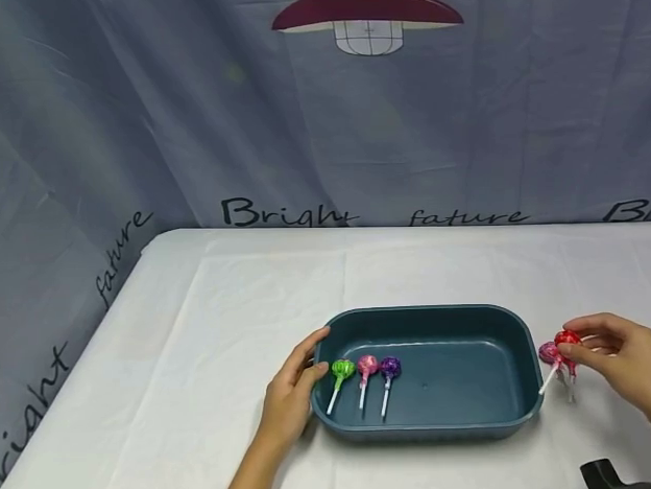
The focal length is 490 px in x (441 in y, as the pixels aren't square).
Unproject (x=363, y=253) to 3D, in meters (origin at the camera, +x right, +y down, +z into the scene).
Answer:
(0.060, 0.015, 0.769)

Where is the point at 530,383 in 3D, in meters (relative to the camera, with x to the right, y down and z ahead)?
(0.228, 0.174, 0.530)

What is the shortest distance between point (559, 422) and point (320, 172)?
1.560ft

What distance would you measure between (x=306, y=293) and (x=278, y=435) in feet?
0.836

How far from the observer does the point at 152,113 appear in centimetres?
70.6

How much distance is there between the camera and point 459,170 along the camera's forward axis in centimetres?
68.1

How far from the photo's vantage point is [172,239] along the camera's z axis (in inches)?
33.87

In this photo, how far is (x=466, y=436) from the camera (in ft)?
1.707

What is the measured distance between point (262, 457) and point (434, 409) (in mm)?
192

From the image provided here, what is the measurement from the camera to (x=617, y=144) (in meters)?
0.597

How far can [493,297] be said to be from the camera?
657 millimetres

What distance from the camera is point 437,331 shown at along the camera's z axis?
0.616 m

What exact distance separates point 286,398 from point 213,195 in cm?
41.9

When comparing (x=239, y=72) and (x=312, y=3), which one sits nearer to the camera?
(x=312, y=3)

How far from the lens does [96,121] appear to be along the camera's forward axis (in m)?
0.701

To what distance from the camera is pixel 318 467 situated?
0.535 meters

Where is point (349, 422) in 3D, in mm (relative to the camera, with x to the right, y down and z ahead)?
(28, 220, 559)

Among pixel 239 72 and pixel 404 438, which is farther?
pixel 239 72

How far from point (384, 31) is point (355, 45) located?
0.127 feet

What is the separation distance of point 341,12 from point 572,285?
19.17 inches
